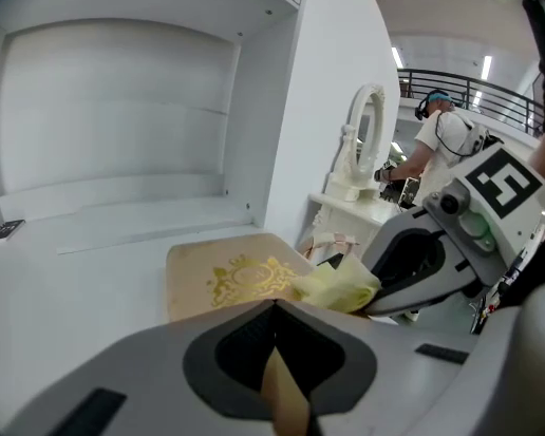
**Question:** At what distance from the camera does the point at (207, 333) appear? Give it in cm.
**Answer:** 6.0

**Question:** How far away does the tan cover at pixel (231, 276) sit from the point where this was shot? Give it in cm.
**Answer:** 15.3

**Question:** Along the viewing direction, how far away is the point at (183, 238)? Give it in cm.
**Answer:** 26.8

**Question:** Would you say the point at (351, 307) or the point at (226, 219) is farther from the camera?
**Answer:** point at (226, 219)

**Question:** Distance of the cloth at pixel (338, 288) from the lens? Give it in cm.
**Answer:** 11.3

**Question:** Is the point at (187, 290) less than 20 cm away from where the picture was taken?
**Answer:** yes

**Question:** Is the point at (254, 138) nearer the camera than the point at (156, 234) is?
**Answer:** no

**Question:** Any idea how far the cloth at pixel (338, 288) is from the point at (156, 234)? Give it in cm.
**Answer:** 29.8

